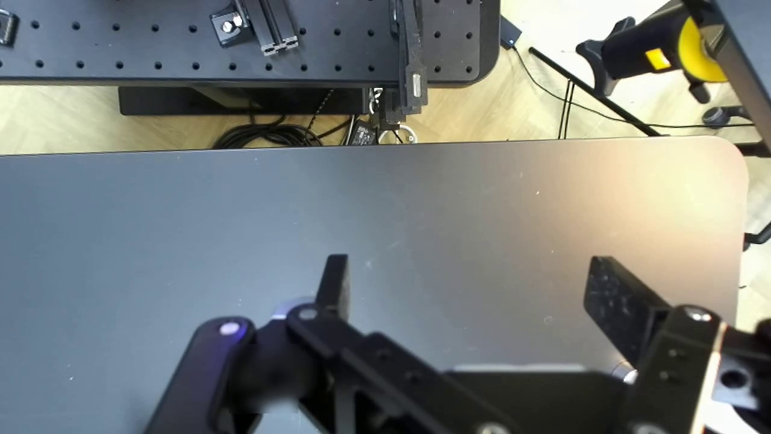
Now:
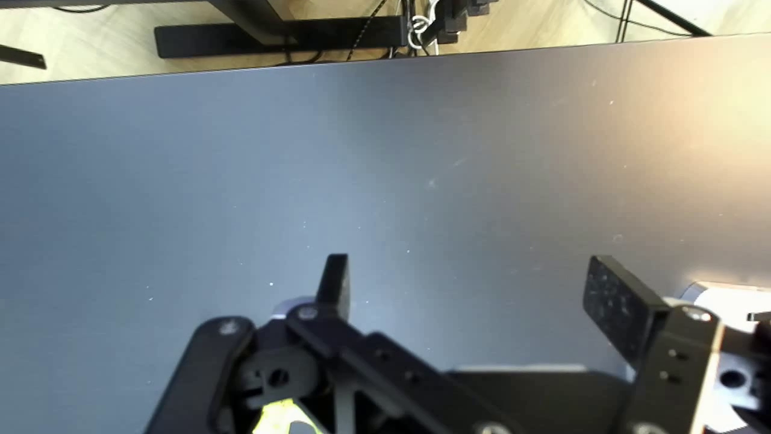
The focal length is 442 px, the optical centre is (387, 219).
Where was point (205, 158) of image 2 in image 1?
[143, 235]
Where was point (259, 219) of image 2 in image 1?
[195, 296]
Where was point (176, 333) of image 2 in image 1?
[98, 416]
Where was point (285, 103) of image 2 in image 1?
[228, 184]
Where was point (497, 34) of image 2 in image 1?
[453, 106]
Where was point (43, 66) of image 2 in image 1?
out of view
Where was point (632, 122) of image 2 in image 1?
[559, 210]
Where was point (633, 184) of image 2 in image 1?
[562, 268]
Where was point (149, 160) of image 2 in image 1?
[83, 235]
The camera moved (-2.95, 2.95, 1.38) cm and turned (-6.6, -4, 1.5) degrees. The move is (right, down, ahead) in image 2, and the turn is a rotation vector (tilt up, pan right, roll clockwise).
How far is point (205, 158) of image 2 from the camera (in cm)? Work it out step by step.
Same point in image 1: (143, 235)
Lens distortion: small
With the camera's turn undone = (143, 235) rotated by (6.6, 4, -1.5) degrees = (181, 190)
Parallax in y = 190 - 158 = 32 px
Pixels from centre = 190 - 219 = -29 px
Depth = (focal length * move down - pixels from centre * move ahead) / parallax = (442 * 2.95 - (-29) * 1.38) / 32 = (1303.9 - (-40.02)) / 32 = 1343.92 / 32 = 42.0 cm
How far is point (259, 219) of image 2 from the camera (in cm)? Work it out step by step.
Same point in image 1: (195, 296)
Lens distortion: small
With the camera's turn undone = (195, 296) rotated by (6.6, 4, -1.5) degrees = (234, 247)
Parallax in y = 247 - 219 = 28 px
Pixels from centre = 247 - 219 = 28 px
Depth = (focal length * move down - pixels from centre * move ahead) / parallax = (442 * 2.95 - 28 * 1.38) / 28 = (1303.9 - 38.64) / 28 = 1265.26 / 28 = 45.2 cm
